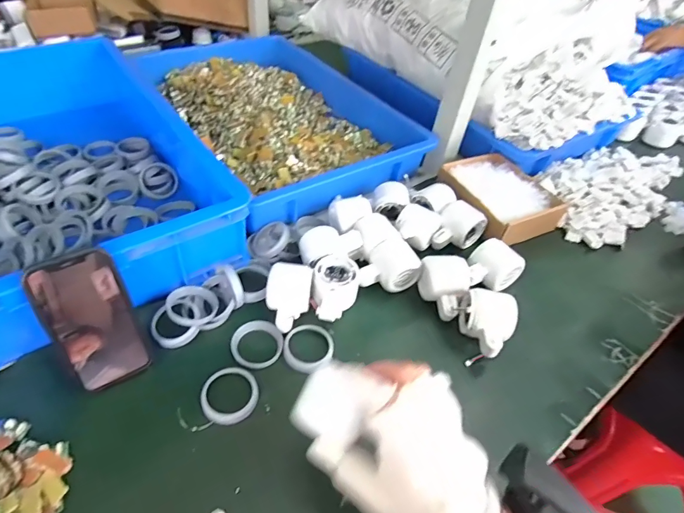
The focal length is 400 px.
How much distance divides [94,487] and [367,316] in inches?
13.90

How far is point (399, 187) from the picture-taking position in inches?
25.32

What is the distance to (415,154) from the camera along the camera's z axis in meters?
0.704

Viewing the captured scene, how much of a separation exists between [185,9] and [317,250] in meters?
0.909

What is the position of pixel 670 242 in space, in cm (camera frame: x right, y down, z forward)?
(55.2, -2.3, 71.0)

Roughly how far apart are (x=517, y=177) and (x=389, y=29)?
423 mm

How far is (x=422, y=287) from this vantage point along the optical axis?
1.791 feet

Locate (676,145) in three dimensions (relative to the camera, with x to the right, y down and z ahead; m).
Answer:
(0.759, -0.254, 0.961)

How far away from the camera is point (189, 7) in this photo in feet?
3.431

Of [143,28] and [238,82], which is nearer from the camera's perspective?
[238,82]

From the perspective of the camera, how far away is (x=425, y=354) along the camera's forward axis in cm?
52.0

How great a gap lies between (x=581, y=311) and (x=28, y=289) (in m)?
0.658

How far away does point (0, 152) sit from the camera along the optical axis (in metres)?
0.593

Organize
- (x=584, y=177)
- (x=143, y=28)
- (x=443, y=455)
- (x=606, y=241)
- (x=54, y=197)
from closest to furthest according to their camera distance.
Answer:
1. (x=443, y=455)
2. (x=54, y=197)
3. (x=606, y=241)
4. (x=584, y=177)
5. (x=143, y=28)

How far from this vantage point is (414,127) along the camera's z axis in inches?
29.94

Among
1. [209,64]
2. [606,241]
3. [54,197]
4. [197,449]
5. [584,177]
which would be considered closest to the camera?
[197,449]

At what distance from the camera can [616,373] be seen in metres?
0.500

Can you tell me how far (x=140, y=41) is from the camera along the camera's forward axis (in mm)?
1072

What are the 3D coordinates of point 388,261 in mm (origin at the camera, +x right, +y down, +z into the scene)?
(61, 6, 542)

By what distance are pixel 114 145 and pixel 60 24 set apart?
1.778 feet

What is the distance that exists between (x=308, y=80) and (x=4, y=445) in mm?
877

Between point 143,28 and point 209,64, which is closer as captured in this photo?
point 209,64

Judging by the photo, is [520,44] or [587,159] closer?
[520,44]
